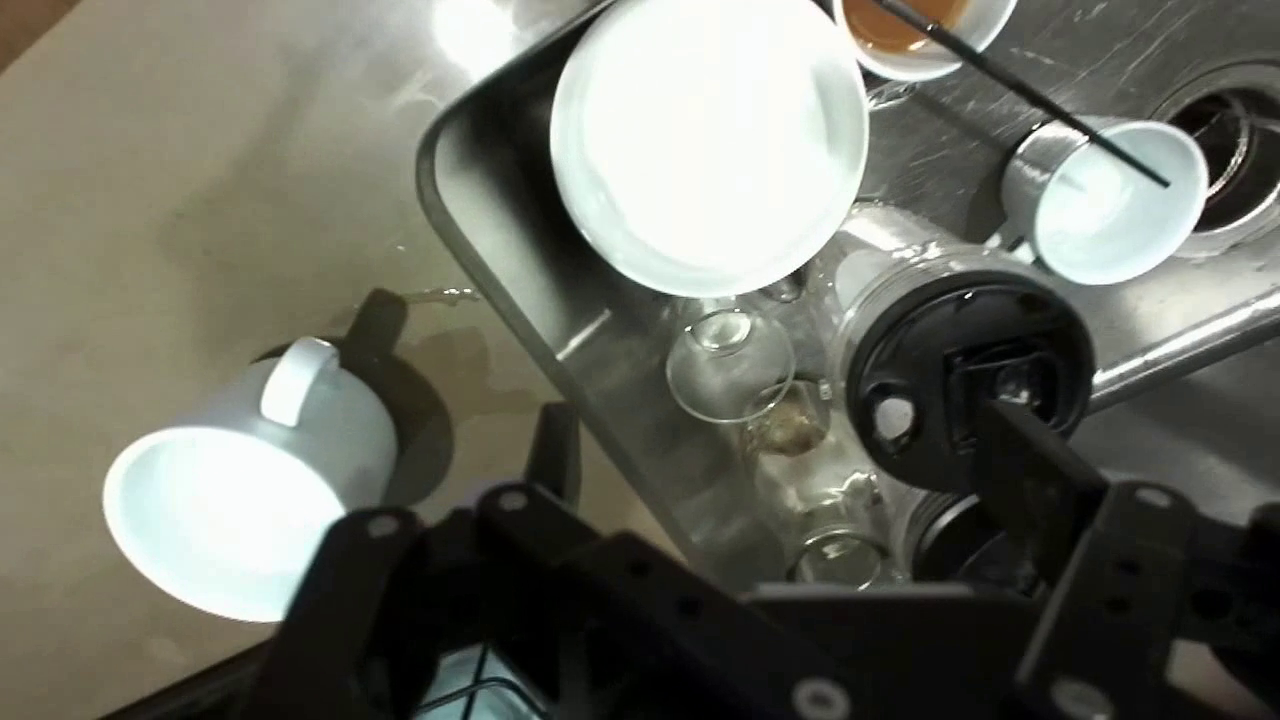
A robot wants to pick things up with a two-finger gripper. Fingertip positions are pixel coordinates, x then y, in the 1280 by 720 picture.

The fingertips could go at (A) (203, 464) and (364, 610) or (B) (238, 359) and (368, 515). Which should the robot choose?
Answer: B

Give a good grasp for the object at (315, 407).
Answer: [[166, 385], [374, 515]]

